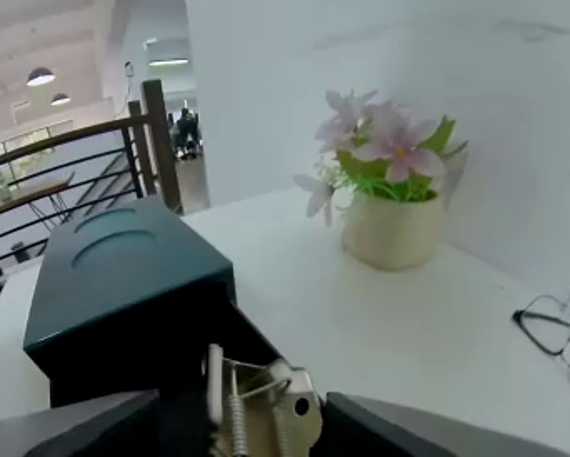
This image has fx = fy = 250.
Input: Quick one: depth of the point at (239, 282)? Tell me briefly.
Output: Approximately 10.5 inches.
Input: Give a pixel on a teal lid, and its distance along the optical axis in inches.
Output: (124, 286), 5.7 inches
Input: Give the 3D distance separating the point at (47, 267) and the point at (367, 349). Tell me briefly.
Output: It's about 11.3 inches.
